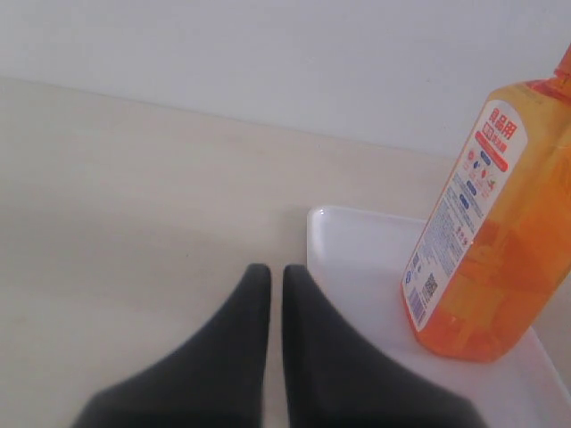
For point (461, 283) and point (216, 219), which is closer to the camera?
point (461, 283)

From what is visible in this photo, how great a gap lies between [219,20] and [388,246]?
1.232ft

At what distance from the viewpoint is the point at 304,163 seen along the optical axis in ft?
1.95

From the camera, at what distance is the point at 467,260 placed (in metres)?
0.31

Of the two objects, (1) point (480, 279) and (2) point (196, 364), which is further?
(1) point (480, 279)

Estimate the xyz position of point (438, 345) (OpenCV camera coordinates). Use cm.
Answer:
(12.0, 11.7, 34.2)

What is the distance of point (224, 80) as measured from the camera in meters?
0.64

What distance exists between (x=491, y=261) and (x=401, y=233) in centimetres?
18.9

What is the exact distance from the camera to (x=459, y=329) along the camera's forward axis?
0.33 meters

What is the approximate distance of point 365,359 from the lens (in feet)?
0.25

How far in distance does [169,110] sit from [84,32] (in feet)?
0.49

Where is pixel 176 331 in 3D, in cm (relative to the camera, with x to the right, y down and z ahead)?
(-7.9, 10.1, 32.6)

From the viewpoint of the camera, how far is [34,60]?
63.6cm

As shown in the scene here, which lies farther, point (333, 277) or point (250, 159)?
point (250, 159)

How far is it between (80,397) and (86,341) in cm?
4.3

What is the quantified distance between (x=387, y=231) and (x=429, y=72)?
27.0 centimetres

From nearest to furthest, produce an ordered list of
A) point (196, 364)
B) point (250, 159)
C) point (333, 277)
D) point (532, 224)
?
1. point (196, 364)
2. point (532, 224)
3. point (333, 277)
4. point (250, 159)

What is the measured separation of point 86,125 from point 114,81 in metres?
0.11

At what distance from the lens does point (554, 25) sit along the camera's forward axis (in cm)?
58.0

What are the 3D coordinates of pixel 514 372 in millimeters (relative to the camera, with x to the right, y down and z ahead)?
(181, 140, 348)

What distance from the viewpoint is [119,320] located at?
1.069ft

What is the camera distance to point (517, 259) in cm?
29.2

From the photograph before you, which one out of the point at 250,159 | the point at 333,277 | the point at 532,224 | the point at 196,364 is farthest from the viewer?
the point at 250,159
